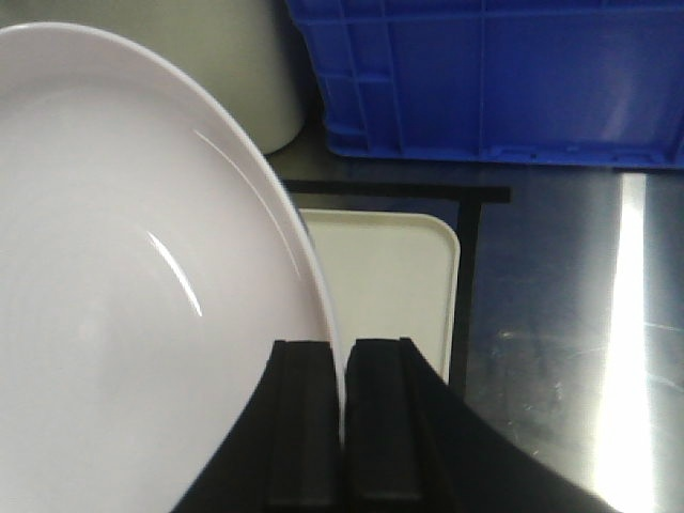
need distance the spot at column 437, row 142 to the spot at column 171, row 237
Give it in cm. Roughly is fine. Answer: Approx. 32 centimetres.
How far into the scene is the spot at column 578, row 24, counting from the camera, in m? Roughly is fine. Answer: Approx. 0.33 metres.
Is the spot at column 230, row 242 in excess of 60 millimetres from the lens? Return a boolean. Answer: True
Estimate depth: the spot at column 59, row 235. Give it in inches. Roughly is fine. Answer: Approx. 7 inches.
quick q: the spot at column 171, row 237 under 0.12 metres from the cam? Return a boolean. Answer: False
